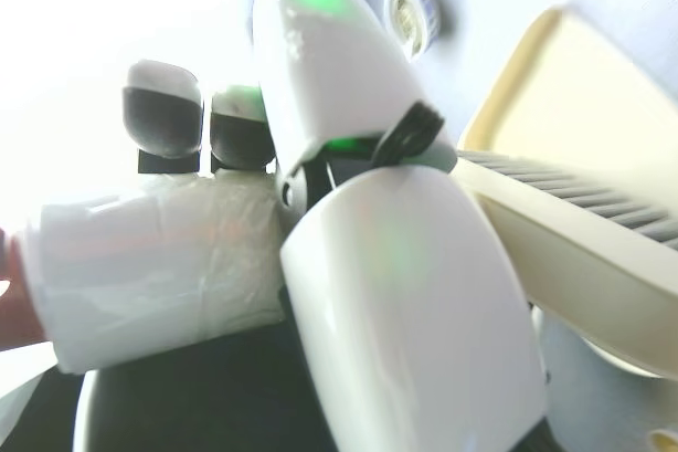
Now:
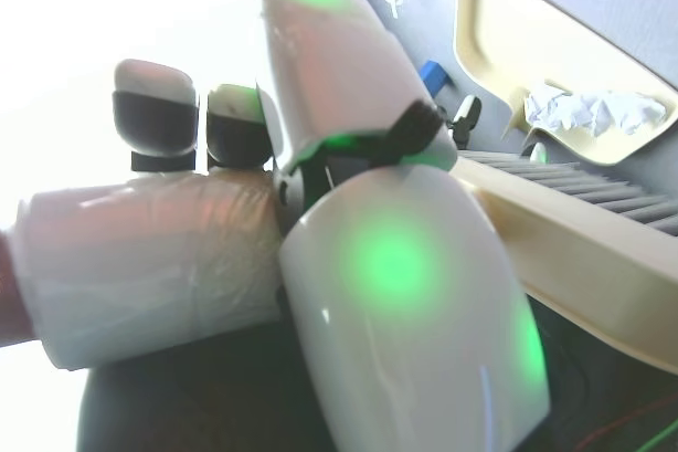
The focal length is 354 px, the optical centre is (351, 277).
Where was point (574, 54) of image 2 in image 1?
[667, 177]
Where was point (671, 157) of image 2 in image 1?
out of view
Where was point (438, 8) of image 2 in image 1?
[461, 74]
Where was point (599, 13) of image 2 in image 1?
out of view
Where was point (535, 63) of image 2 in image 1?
[584, 179]
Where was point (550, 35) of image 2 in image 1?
[634, 138]
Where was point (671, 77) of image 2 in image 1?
out of view
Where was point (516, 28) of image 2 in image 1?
[576, 118]
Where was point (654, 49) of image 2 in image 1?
out of view
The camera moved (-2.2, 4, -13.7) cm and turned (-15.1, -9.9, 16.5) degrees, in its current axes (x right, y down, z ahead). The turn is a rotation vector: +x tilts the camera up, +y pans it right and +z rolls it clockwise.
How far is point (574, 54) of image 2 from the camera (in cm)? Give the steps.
In image 1: (667, 177)
Lens distortion: too large to triangulate
Depth by eye: about 23.7 cm
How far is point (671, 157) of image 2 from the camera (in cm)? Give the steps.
In image 1: out of view, so can't triangulate
Depth by eye: about 25.5 cm
